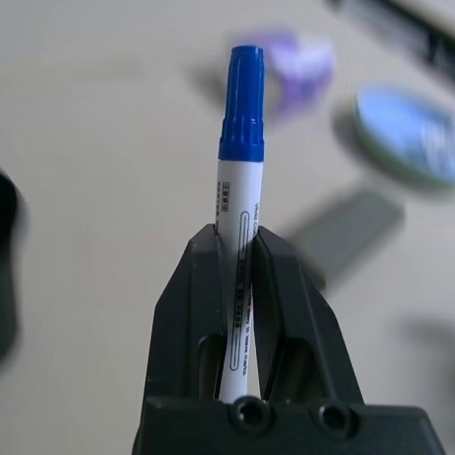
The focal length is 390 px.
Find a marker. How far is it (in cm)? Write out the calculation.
Pixel: (240, 167)
Endpoints: (215, 223), (257, 225)
Size in the image = sqrt((257 - 215)^2 + (225 - 223)^2) = 42 px
Physical size: about 1.2 cm
Depth = focal length * physical size / size in the image = 390 * 1.2 / 42 = 11.1 cm
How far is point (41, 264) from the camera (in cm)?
26.8
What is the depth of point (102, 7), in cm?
52.6
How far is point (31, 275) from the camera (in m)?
0.261
